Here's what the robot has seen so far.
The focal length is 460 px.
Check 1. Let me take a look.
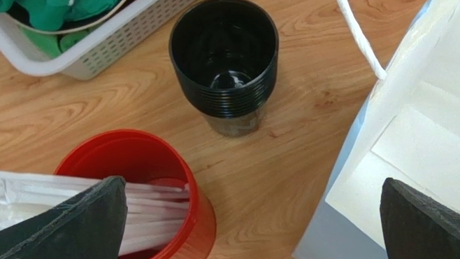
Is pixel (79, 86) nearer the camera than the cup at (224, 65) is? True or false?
False
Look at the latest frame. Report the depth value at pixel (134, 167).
0.419 m
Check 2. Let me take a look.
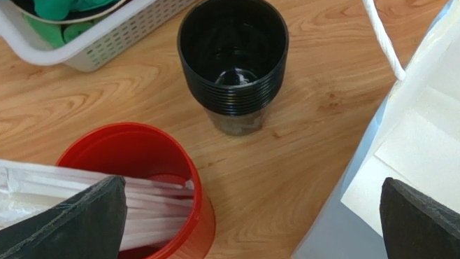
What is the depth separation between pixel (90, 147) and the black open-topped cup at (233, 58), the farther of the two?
0.092 m
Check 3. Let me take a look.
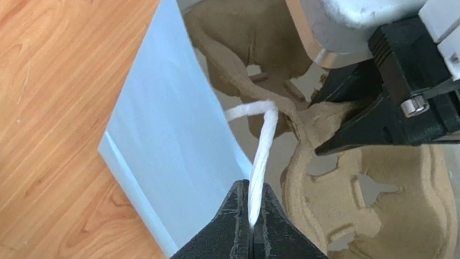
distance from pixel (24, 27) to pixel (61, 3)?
0.046 m
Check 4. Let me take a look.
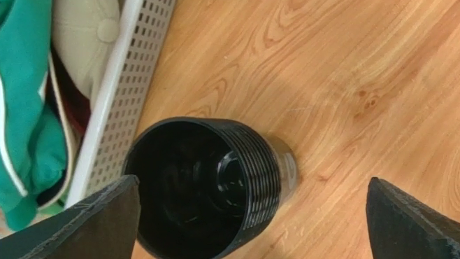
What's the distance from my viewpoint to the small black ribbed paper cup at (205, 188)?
0.345 m
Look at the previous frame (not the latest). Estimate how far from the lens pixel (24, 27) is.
0.492 m
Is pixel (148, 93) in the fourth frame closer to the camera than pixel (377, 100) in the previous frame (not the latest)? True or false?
False
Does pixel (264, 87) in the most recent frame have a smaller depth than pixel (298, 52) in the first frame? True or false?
True
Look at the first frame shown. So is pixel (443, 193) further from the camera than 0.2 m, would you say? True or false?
True
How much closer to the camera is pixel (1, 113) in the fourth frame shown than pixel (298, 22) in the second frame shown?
0.217 m
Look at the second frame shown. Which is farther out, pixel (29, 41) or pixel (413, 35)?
Pixel (413, 35)
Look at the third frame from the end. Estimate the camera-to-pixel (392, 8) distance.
0.537 m
